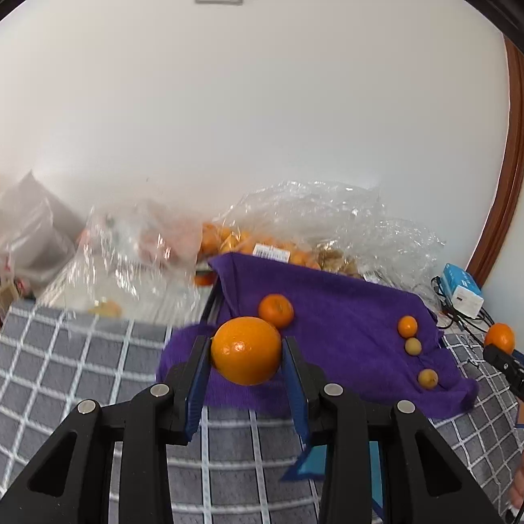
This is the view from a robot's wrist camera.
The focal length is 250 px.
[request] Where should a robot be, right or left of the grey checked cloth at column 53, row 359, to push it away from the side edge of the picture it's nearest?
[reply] left
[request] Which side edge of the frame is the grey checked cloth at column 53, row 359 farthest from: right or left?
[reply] right
